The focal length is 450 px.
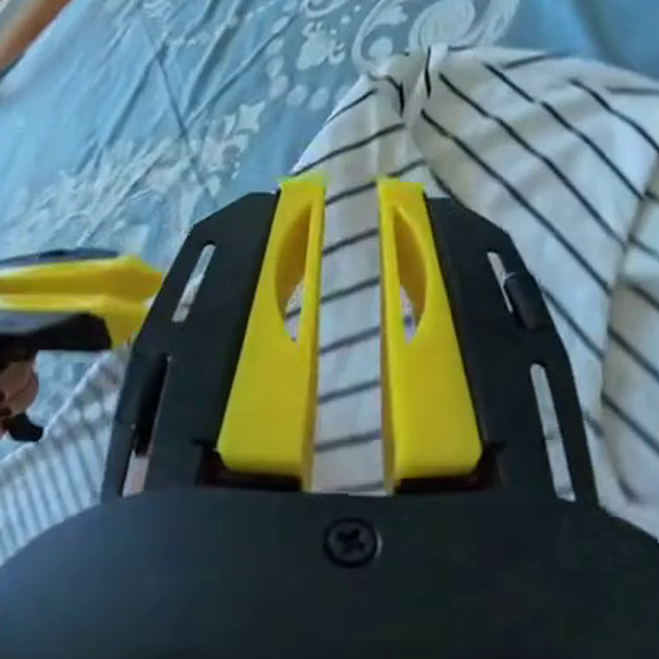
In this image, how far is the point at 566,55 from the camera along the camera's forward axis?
28.2cm

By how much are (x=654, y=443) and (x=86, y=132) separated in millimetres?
804

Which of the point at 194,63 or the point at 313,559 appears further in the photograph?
the point at 194,63

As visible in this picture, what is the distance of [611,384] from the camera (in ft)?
0.85

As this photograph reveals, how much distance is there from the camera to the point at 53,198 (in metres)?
0.63

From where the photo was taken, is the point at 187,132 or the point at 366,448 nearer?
the point at 366,448

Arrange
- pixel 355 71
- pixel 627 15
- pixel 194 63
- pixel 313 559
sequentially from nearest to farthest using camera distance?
pixel 313 559 → pixel 627 15 → pixel 355 71 → pixel 194 63

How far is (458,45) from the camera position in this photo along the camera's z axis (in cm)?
33.4

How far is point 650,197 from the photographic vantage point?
9.81 inches

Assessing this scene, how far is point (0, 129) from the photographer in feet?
2.69

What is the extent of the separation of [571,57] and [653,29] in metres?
0.08

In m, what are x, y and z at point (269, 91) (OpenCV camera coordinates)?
(-0.069, -0.254, 0.438)

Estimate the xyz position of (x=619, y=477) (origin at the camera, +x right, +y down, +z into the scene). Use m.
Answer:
(0.178, 0.105, 0.250)

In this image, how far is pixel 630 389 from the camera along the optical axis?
0.827ft

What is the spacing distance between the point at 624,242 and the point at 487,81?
0.572 feet

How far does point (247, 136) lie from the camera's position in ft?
1.45

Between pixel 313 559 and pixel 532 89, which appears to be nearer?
pixel 313 559

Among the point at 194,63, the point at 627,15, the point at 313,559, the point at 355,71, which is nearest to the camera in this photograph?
the point at 313,559

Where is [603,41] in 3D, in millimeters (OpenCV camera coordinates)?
(224, -217, 267)

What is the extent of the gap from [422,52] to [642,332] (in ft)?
0.99

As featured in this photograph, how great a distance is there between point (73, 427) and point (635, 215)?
0.58 m

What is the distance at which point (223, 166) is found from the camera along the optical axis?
450mm

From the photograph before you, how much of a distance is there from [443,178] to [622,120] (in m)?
0.15
